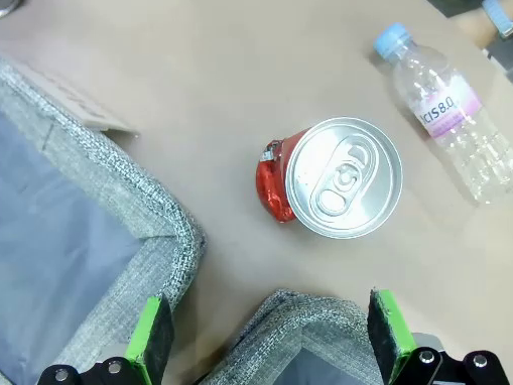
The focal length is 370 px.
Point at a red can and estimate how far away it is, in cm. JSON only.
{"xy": [331, 177], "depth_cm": 14.9}
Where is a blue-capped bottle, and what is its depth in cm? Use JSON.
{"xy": [446, 124], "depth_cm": 25.4}
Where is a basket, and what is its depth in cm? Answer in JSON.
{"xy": [260, 346], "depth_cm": 17.2}
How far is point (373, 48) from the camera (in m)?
0.297
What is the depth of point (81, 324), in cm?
21.9
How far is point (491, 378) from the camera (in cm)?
8.0
